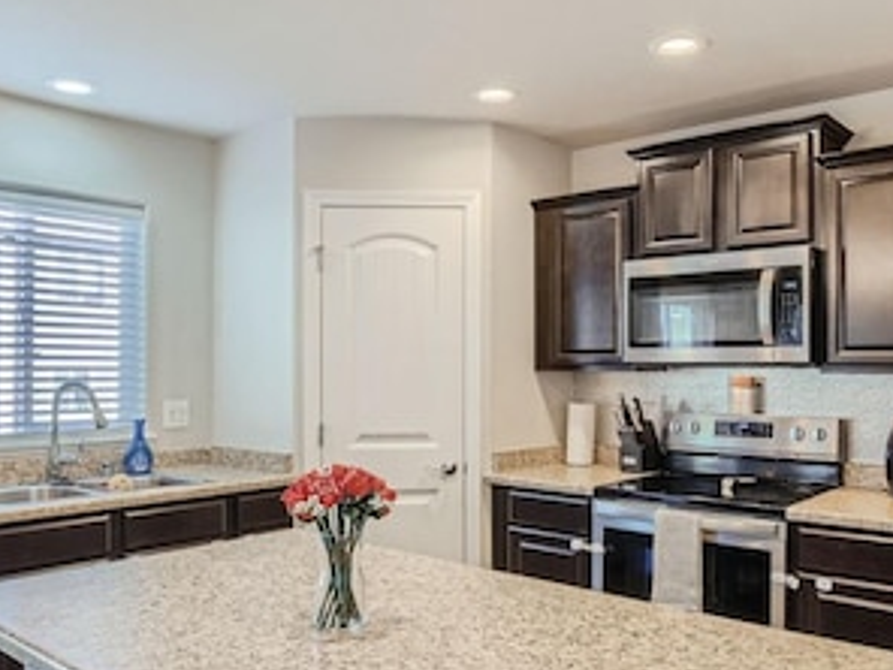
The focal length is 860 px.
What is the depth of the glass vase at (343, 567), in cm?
159.5
